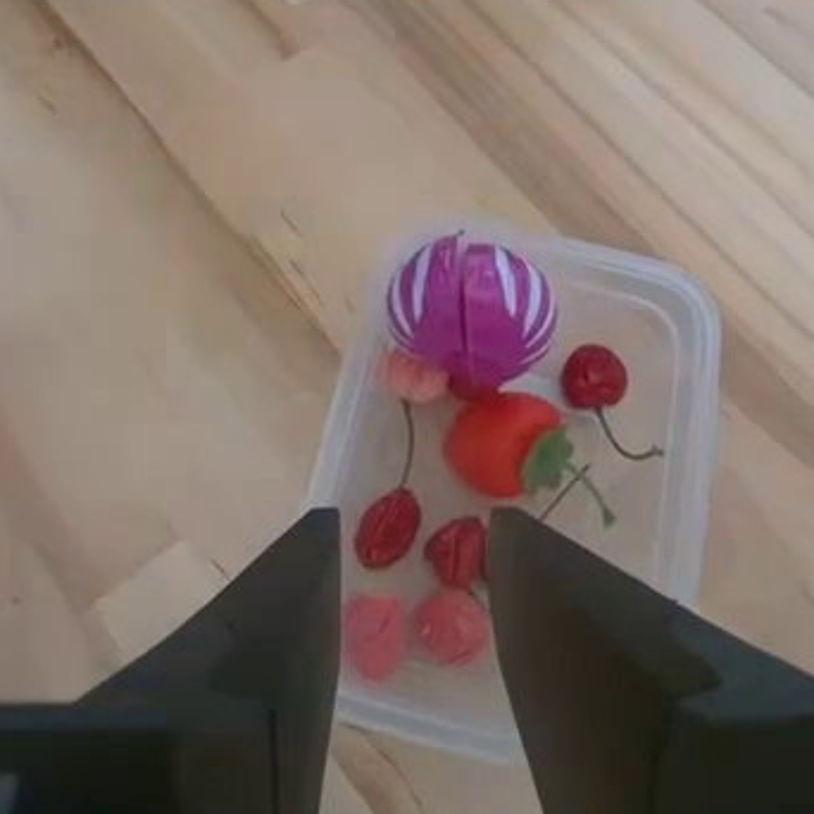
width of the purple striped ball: 5 cm.
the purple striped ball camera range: 24 cm.
